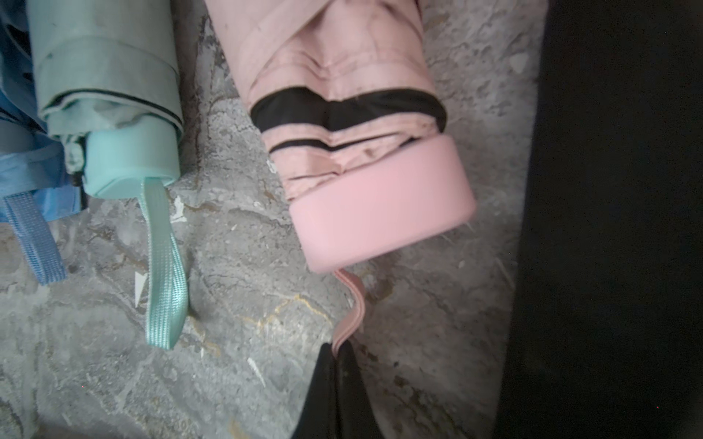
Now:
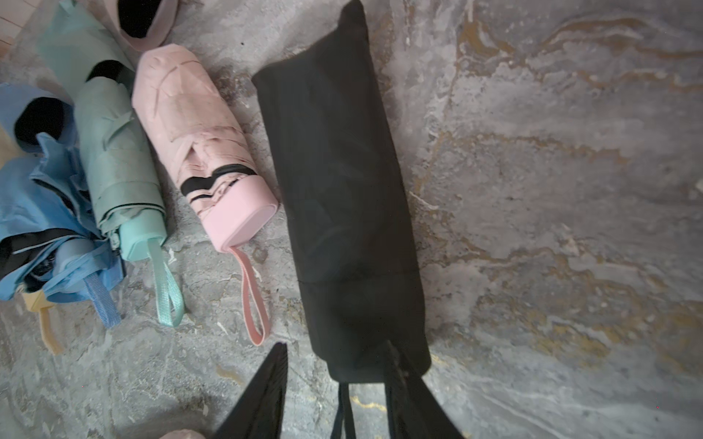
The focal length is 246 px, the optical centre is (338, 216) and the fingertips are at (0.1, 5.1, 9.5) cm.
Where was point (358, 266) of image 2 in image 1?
out of view
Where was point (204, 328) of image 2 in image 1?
[219, 355]
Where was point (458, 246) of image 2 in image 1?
out of view
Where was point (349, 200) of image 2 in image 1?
out of view
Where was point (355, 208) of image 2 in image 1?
out of view
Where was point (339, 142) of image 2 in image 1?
out of view
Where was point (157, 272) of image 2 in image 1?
[161, 252]
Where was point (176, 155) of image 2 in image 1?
[271, 15]
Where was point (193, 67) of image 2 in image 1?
out of view
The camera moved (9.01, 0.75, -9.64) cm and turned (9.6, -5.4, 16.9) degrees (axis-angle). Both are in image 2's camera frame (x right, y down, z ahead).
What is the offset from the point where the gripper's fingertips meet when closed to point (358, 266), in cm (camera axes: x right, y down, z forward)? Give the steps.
In image 1: out of view, so can't triangulate
Depth by eye: about 12.4 cm
Right of the camera: about 1.0 cm
Down from the camera: about 2.3 cm
From the fingertips = (right, down, depth) - fingertips = (1.0, 2.3, 12.4) - (0.1, 5.1, 9.5) = (0.9, -2.8, 2.9) cm
Between the fingers? no
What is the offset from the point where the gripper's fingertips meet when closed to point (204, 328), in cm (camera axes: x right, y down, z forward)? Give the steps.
In image 1: (219, 355)
Lens distortion: small
Without the rotation = (219, 355) rotated by (-9.6, 5.4, -16.9) degrees = (288, 439)
Shift in y = 439 - 328 = 111 px
Pixels from centre = 439 - 216 = 223 px
Depth = (focal length * move down - pixels from centre * move ahead) / shift = (246 * 0.75 - 223 * (-9.64)) / 111 = (184.5 - (-2149.72)) / 111 = 2334.22 / 111 = 21.0 cm
Right of the camera: about -11.5 cm
Down from the camera: about 8.9 cm
From the fingertips = (right, down, depth) - fingertips = (-11.5, 8.9, 21.0) - (0.1, 5.1, 9.5) = (-11.6, 3.8, 11.5) cm
Between the fingers? no
